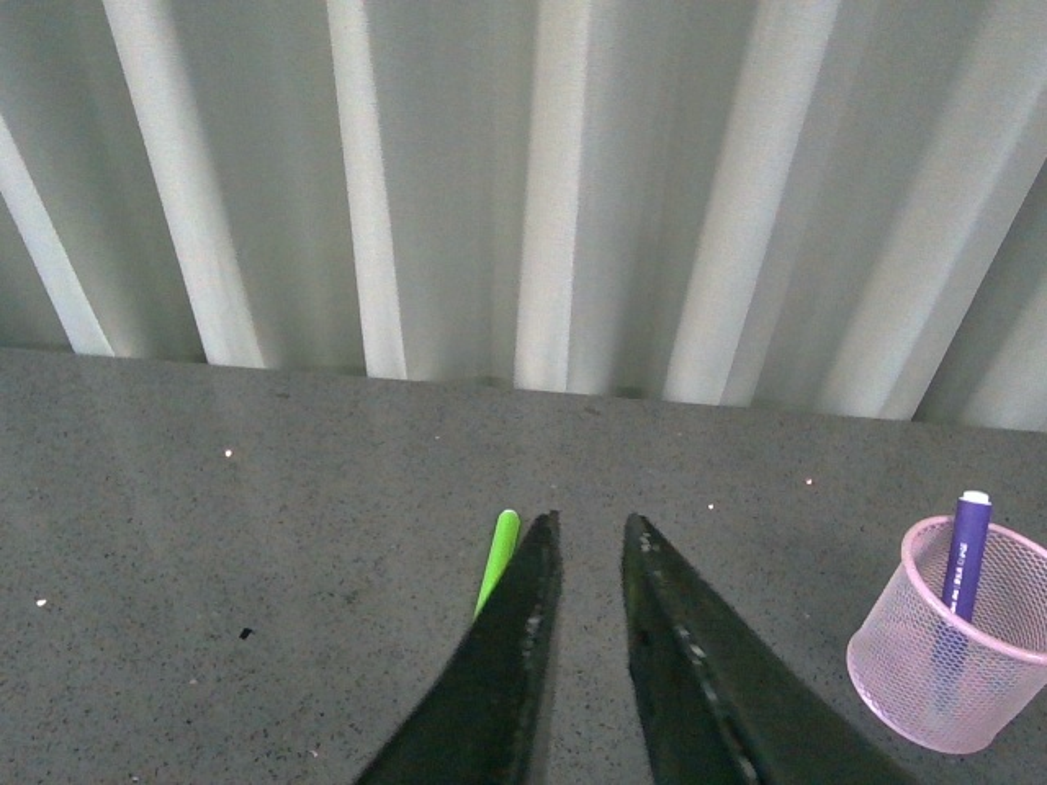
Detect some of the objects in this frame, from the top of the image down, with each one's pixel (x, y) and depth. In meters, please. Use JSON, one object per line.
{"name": "white curtain", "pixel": [840, 206], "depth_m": 0.544}
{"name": "purple marker", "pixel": [974, 507], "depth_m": 0.350}
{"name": "pink mesh cup", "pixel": [946, 682], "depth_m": 0.330}

